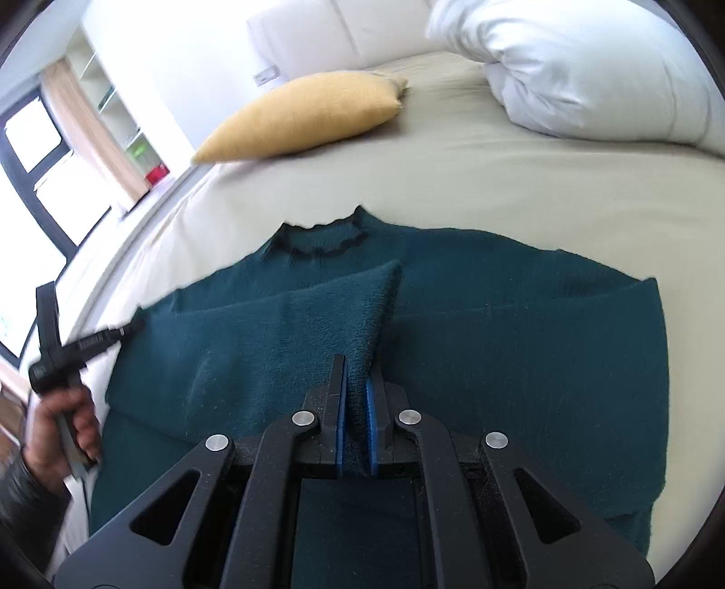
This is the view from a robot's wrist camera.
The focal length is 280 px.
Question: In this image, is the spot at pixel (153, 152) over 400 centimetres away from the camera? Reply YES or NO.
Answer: NO

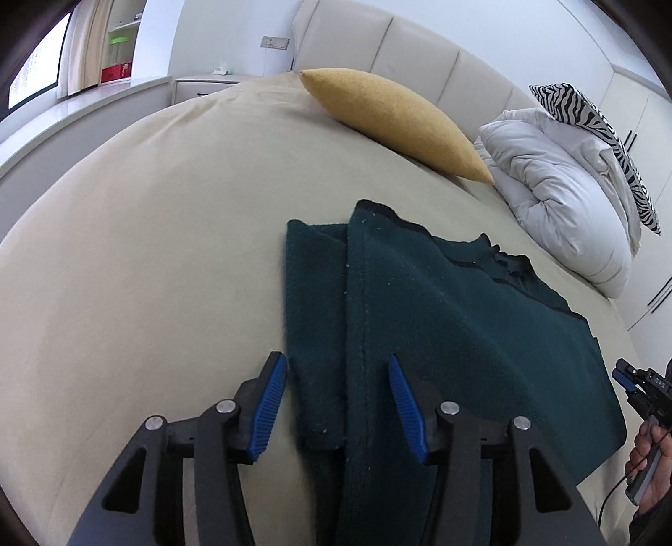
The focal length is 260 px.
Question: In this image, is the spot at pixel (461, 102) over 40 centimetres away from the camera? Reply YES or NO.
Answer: YES

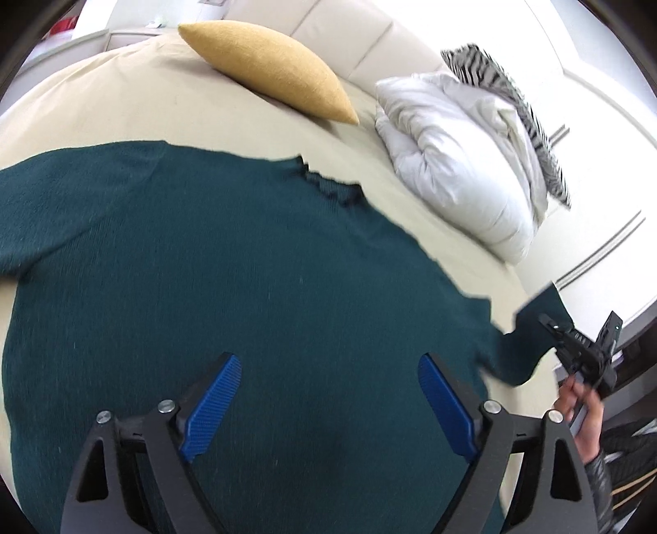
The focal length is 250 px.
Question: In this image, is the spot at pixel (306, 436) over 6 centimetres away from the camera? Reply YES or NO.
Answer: YES

